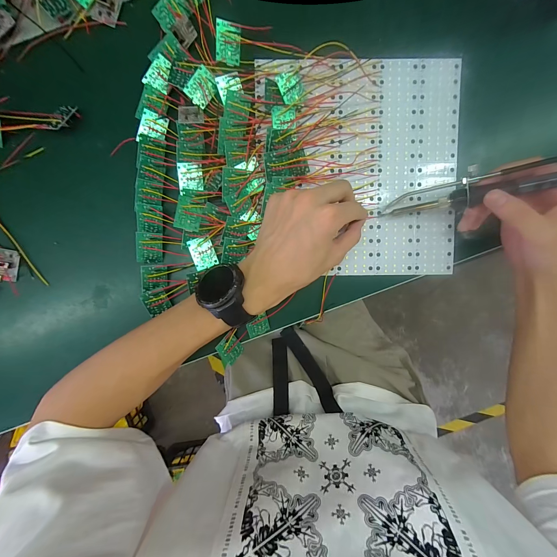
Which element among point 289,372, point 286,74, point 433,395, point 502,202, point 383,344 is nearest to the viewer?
point 502,202

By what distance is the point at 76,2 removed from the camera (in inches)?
11.12

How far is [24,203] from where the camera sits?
0.306 metres

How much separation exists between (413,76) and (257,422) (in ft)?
1.534

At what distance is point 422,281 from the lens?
102.4 centimetres

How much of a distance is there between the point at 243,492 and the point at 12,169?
0.436 m

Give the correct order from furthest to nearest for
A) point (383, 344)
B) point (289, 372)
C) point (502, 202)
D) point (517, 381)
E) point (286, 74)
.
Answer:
1. point (383, 344)
2. point (289, 372)
3. point (517, 381)
4. point (286, 74)
5. point (502, 202)

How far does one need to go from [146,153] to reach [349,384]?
0.410 meters

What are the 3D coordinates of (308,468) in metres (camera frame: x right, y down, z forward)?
(0.035, 0.220, 0.306)

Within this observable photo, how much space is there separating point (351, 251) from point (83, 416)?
12.16 inches

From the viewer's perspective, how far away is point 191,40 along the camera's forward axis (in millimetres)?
282

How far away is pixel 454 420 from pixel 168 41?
57.94 inches

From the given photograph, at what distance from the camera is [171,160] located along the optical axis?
11.66 inches

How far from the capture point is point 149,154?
0.284 meters

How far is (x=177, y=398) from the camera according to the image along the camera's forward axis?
3.466ft

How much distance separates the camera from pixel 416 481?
0.269 metres

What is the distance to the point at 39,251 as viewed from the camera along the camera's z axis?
307 mm

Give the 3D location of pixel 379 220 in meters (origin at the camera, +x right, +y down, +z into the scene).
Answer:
(0.117, -0.068, 0.307)

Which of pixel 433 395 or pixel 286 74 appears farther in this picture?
pixel 433 395

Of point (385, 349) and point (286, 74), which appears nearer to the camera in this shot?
point (286, 74)

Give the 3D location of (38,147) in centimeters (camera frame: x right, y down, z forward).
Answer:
(-26.9, -14.7, 29.6)

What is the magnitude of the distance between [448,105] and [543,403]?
344 millimetres
